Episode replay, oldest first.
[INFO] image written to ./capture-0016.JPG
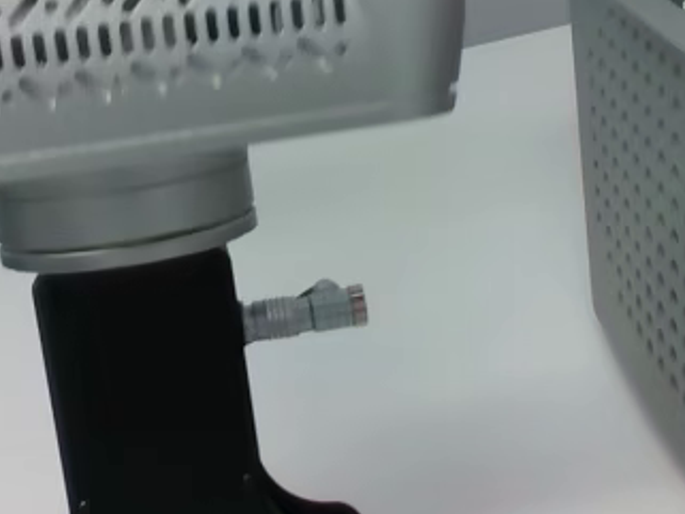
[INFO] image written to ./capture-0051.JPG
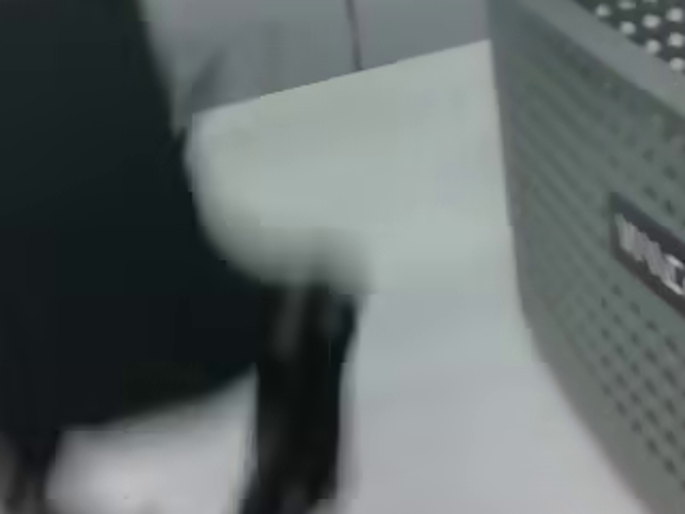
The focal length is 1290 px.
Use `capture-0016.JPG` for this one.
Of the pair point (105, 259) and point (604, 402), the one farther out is point (604, 402).
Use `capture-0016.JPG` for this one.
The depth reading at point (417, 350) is 502 millimeters.
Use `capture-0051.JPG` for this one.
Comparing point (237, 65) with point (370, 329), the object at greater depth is point (237, 65).
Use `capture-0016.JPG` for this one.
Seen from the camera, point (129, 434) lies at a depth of 269 millimeters.
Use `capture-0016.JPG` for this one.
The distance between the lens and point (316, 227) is 597 millimeters.
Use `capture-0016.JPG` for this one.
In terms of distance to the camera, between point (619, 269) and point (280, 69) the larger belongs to point (619, 269).
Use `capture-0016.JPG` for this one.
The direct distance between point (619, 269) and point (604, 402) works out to 51 millimeters.
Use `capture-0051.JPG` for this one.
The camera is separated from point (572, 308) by 424 millimeters.
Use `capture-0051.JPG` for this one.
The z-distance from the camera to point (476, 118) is 682 millimeters.
